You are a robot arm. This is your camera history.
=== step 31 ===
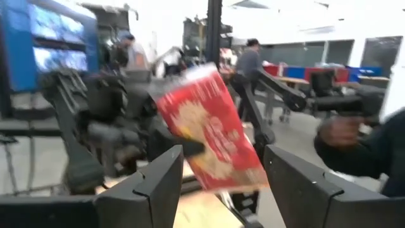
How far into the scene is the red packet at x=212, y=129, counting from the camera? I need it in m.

0.26 meters.

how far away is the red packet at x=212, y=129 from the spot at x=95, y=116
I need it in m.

0.20 meters.

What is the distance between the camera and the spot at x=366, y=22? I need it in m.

4.14 meters.

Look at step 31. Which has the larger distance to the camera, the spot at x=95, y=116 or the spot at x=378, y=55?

The spot at x=378, y=55.

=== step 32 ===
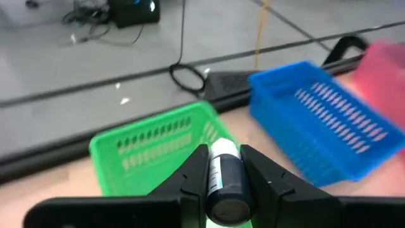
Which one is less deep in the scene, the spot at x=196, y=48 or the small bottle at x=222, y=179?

The small bottle at x=222, y=179.

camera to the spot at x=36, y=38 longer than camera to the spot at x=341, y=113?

Yep.

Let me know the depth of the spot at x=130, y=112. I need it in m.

1.29 meters.

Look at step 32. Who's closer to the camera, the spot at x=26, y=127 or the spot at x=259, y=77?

The spot at x=259, y=77.

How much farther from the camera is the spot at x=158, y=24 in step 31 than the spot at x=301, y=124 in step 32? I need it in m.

4.76 meters.

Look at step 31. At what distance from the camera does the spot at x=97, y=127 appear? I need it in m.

0.33 meters.

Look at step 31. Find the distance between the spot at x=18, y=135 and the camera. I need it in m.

0.81 meters.

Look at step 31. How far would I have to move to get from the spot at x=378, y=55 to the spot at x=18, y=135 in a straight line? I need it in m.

5.43 meters.

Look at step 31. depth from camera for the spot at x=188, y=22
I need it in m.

4.95 meters.

